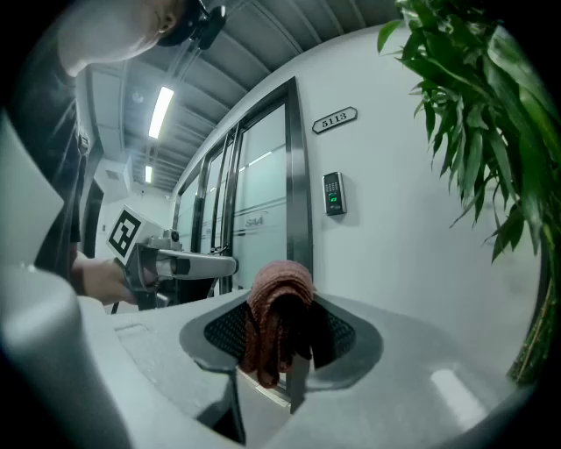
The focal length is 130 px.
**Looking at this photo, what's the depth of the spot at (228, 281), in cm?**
101.4 centimetres

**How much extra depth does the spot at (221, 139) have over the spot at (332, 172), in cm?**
104.3 centimetres

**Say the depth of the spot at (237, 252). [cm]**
103.7 centimetres

